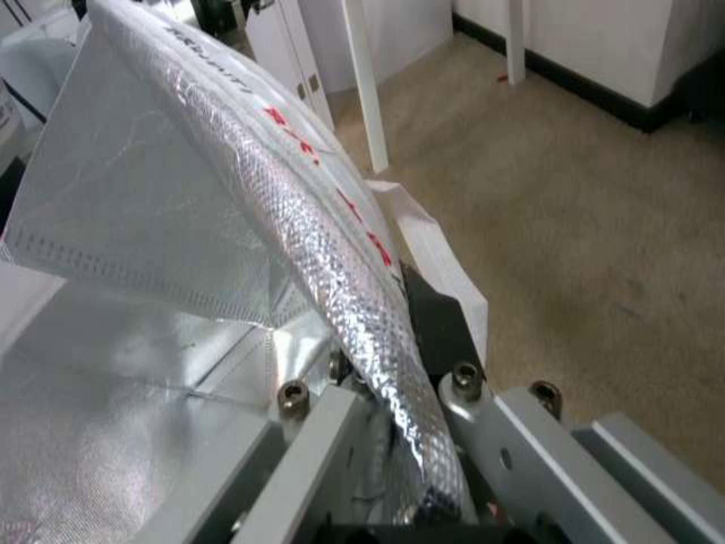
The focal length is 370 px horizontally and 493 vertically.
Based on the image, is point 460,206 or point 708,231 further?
point 460,206

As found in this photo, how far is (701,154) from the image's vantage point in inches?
32.98

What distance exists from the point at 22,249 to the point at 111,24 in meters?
0.10

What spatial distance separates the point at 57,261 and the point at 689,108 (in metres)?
1.22

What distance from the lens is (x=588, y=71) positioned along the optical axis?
102.2cm

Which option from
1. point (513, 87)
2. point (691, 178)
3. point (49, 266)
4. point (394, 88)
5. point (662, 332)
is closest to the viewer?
point (49, 266)

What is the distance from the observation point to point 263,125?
0.409 ft

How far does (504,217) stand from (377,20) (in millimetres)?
844

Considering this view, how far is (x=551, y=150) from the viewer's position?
39.33 inches

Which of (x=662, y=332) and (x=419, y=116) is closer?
(x=662, y=332)

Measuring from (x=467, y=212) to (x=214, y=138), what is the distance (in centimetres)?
92.6

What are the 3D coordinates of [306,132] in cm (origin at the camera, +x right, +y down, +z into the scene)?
(-2.2, -4.3, 14.5)

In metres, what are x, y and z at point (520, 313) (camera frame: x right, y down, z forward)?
(0.337, 0.059, 0.773)

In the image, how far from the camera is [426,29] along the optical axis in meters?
1.49

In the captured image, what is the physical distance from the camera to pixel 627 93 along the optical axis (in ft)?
3.09

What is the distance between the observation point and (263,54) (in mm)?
1202

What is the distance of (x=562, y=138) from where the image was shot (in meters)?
1.01

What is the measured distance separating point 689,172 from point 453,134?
601 mm

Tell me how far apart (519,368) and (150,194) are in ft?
2.23

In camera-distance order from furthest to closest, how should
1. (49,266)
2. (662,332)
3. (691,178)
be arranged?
(691,178), (662,332), (49,266)

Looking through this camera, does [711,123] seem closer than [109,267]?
No

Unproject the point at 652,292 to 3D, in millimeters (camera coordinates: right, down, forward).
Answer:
(571, 23, 710)

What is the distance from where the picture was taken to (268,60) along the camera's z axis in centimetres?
121.6
